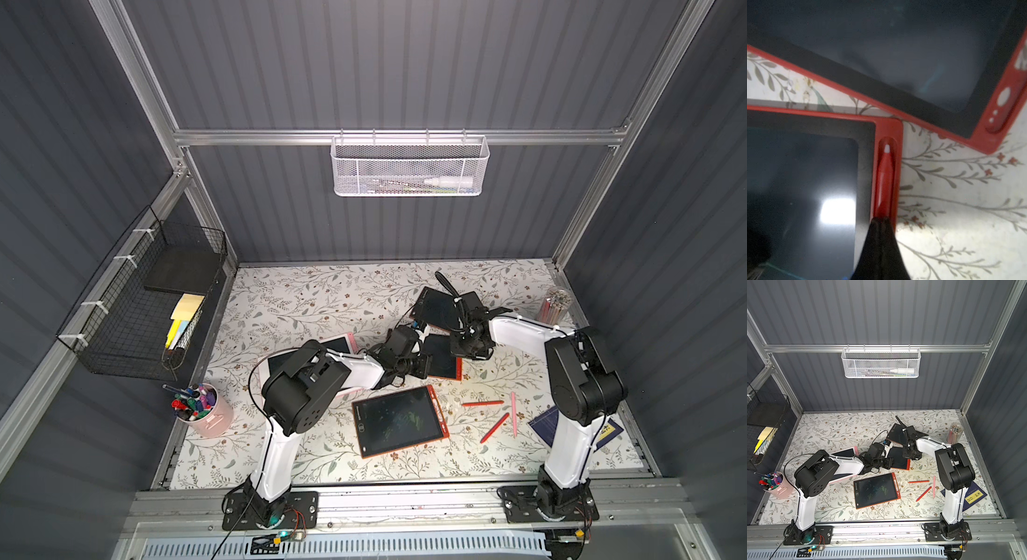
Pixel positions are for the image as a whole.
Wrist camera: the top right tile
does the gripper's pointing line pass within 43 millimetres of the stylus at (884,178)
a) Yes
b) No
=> a
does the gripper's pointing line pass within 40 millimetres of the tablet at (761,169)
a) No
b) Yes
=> a
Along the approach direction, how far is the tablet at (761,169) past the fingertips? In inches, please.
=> 0.6 inches
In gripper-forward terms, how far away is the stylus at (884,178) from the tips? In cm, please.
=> 0.9 centimetres
